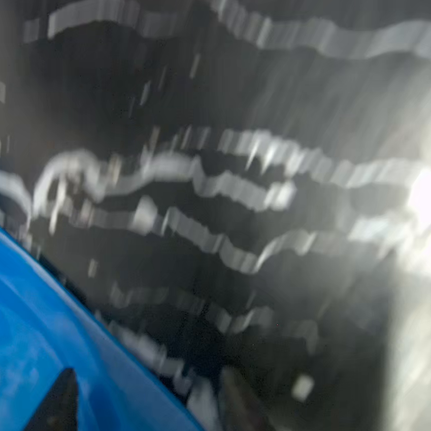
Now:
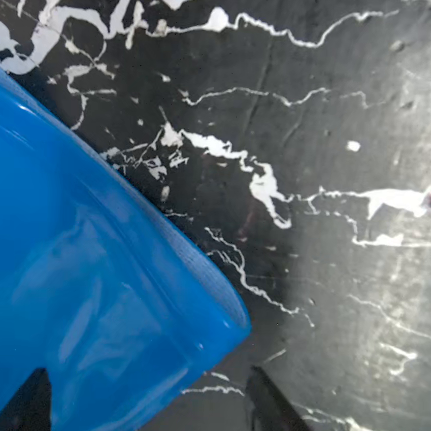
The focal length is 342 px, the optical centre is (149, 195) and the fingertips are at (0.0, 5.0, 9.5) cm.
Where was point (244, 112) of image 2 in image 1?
[179, 320]
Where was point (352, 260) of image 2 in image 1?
out of view
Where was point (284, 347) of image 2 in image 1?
out of view
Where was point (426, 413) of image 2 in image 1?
out of view
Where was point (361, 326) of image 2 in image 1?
out of view
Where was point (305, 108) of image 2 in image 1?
[246, 331]
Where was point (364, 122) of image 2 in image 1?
[314, 362]
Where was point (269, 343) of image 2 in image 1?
out of view
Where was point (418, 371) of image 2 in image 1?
out of view
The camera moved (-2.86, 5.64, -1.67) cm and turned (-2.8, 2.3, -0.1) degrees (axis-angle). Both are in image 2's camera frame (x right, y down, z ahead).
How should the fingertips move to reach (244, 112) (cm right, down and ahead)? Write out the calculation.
Same point in image 1: (179, 320)
Lens distortion: small
Without the rotation = (179, 320) rotated by (2.8, -2.3, 0.1) degrees = (165, 301)
Parallax in y = 301 - 112 = 189 px
Pixels from centre = 301 - 195 = 106 px
Depth = (focal length × move down - pixels from centre × move ahead) / parallax = (342 × 5.64 - 106 × (-1.67)) / 189 = (1928.88 - (-177.02)) / 189 = 2105.9 / 189 = 11.1 cm
Right of the camera ≈ 3.1 cm
Down from the camera ≈ -2.5 cm
Offset = (right, down, depth) - fingertips = (3.1, -2.5, 11.1) - (0.0, 5.0, 9.5) = (3.1, -7.5, 1.6) cm
Would closing now pinch that exact spot? no
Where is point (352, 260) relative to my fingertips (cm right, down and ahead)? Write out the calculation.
Same point in image 1: out of view, so can't triangulate
Depth by eye ≈ 11.5 cm
Right of the camera = (x - centre x) × depth / focal length = (352 - 149) × 11.5 / 342 = 6.8 cm
Down from the camera = (y - centre y) × depth / focal length = (260 - 195) × 11.5 / 342 = 2.2 cm
Offset = (right, down, depth) - fingertips = (6.8, 2.2, 11.5) - (0.0, 5.0, 9.5) = (6.8, -2.8, 2.0) cm
Would closing now pinch that exact spot? no
